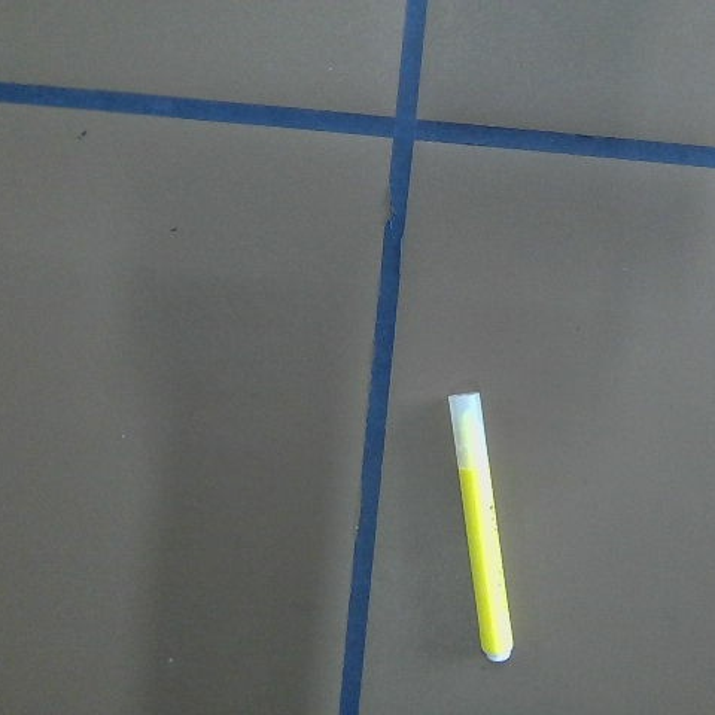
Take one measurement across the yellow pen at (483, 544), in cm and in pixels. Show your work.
True span ~ 13.3 cm
Edge pixels: (464, 395), (499, 661)
Apparent span = sqrt((499 - 464)**2 + (661 - 395)**2) = 268 px
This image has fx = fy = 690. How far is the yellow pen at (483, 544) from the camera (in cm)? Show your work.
Depth = focal length * true span / apparent span = 690 * 13.3 / 268 = 34.2 cm
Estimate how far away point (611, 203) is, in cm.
34.1
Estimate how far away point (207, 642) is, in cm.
34.9
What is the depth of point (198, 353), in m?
0.345
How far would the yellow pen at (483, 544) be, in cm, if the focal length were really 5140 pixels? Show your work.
Depth = focal length * true span / apparent span = 5140 * 13.3 / 268 = 255.1 cm
